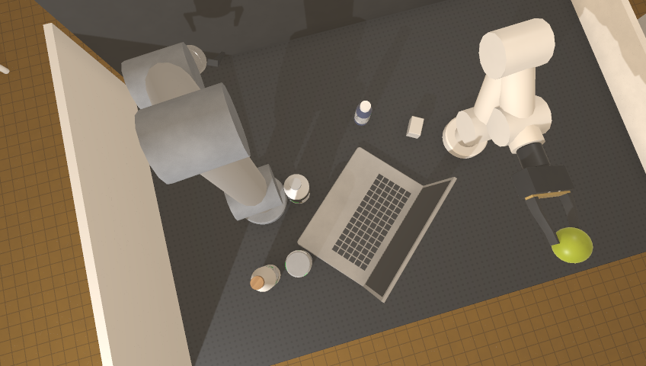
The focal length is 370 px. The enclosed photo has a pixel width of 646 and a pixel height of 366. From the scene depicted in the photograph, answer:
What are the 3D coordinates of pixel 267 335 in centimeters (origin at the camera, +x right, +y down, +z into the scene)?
(-15.4, 42.6, 104.6)

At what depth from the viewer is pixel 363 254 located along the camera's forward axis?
42.27 inches

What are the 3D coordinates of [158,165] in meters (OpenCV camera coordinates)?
(-0.212, -0.022, 0.484)

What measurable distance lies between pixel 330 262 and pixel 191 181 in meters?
0.48

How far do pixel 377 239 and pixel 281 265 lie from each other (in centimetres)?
28.7

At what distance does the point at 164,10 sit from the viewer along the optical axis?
3.001ft

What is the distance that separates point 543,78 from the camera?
3.878ft

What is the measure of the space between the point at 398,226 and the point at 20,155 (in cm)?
181.7

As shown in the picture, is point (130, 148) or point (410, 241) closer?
point (410, 241)

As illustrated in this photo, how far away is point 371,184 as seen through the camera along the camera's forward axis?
110.8 cm

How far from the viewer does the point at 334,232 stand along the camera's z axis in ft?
3.55

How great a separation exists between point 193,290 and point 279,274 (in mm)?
252

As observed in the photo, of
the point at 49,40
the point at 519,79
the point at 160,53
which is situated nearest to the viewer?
the point at 160,53

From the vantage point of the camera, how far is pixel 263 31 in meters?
1.11

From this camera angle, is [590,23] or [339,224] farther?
[590,23]

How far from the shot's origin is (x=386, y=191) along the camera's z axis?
3.620 feet

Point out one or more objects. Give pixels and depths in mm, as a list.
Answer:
- laptop (372, 222): 1088 mm
- bottle (297, 188): 956 mm
- jar (299, 263): 955 mm
- block (414, 126): 1112 mm

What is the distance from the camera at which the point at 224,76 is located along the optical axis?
3.846ft
